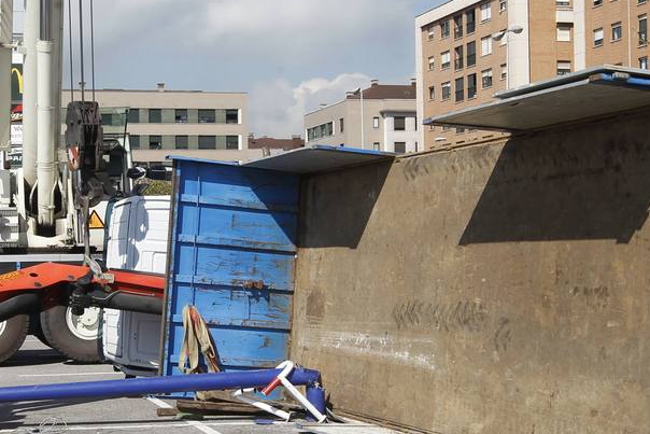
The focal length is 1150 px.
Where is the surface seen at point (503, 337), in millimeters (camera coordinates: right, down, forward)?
(1366, 936, 9118)

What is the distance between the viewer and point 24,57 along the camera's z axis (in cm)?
1684

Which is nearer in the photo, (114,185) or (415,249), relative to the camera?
(415,249)

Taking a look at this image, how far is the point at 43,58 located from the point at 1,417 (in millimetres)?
6933

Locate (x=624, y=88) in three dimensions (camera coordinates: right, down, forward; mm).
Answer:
(1846, -793, 7448)

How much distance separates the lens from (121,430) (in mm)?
10448

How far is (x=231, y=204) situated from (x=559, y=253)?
4628mm

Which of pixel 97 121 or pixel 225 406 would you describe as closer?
pixel 225 406

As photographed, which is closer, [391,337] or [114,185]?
[391,337]

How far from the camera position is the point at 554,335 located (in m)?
8.58

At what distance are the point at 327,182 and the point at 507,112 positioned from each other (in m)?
4.02

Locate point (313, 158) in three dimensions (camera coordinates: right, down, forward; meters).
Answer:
(-0.12, -0.57, 11.49)

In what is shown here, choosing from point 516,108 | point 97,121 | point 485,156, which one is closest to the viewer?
point 516,108

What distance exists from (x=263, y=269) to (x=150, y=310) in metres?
1.40

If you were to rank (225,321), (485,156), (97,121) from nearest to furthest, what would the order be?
1. (485,156)
2. (225,321)
3. (97,121)

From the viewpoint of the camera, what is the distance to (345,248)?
1163cm

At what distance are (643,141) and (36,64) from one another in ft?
35.4

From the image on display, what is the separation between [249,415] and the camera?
37.3 feet

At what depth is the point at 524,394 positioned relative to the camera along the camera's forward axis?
29.0 feet

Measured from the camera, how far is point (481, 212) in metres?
9.58

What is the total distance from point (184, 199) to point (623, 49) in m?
58.7

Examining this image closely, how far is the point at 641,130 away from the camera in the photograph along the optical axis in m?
8.04

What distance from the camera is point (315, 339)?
1209 centimetres
